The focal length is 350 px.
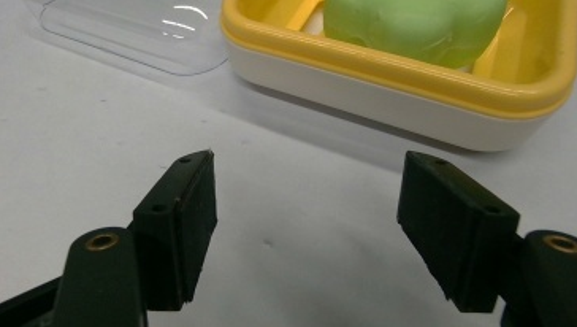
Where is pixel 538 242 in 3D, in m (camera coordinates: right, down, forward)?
(0.047, 0.015, 0.065)

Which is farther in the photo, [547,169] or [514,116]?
[547,169]

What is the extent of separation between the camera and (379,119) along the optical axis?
0.135m

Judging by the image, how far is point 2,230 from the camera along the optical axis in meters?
0.128

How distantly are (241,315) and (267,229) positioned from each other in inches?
1.17

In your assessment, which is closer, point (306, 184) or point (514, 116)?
point (514, 116)

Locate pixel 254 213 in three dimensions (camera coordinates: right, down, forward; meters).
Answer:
(-0.013, 0.019, 0.128)

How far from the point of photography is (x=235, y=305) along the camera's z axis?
0.364ft

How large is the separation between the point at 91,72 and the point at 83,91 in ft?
0.044

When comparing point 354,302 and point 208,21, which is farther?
point 208,21

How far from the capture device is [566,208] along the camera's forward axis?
125 millimetres

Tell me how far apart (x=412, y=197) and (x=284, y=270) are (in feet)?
0.163

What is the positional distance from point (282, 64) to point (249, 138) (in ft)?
0.112

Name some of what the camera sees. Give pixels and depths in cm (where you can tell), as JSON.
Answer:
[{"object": "green soap", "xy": [416, 11], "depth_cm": 11.5}, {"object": "yellow dish", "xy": [387, 69], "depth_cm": 11.6}, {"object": "clear lid", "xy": [133, 16]}]

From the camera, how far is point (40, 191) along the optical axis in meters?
0.137

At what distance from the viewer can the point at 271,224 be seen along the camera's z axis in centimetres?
12.5

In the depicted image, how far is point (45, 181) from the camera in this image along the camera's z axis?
0.457ft

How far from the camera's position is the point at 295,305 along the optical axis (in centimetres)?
11.0
